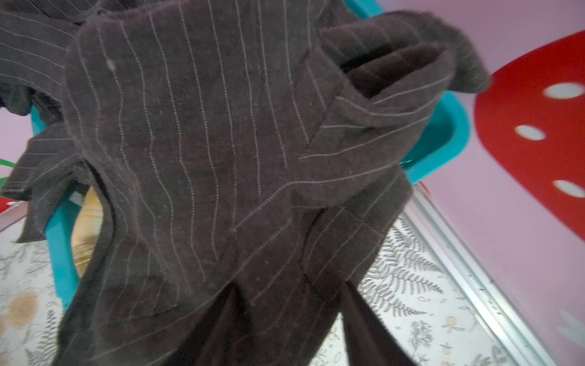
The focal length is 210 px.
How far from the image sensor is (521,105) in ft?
0.466

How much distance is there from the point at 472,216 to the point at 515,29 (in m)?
0.171

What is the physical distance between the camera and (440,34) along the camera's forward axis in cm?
10.1

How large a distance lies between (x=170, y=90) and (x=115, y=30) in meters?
0.028

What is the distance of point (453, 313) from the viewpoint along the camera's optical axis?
0.223 m

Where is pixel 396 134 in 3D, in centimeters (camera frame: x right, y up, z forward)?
(4.3, 1.7, 8.3)

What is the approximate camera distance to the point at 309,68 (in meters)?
0.087

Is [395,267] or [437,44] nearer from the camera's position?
[437,44]

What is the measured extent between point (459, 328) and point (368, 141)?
10.29 inches

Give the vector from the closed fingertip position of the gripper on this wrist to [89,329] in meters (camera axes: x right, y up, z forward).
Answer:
(-0.116, -0.032, 0.025)

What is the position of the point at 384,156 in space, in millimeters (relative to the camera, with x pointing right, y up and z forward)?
(39, 8, 83)

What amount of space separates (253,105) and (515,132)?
0.196 meters

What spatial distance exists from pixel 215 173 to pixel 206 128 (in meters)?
0.020

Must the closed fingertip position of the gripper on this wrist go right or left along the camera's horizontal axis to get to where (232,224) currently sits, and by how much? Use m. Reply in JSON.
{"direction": "left", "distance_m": 0.025}

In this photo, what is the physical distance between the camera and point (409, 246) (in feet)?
0.799

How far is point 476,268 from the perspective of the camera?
0.232 metres

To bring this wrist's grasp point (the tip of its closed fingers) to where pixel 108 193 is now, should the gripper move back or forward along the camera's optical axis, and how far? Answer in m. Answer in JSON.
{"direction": "forward", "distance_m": 0.036}

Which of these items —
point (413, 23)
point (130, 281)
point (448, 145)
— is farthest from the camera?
point (448, 145)

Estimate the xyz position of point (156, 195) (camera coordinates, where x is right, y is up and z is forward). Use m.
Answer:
(-0.063, -0.007, 0.097)

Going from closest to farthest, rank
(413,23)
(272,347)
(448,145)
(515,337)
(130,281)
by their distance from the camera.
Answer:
(272,347)
(413,23)
(130,281)
(448,145)
(515,337)

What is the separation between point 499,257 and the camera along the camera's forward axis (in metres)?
0.218

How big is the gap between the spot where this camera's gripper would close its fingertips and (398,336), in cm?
20.7

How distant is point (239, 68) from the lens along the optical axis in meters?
0.090

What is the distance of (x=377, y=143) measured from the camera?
0.272 feet

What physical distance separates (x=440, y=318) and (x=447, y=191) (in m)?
0.131

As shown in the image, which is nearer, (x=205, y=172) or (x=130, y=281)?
(x=205, y=172)

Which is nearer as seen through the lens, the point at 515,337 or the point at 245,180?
the point at 245,180
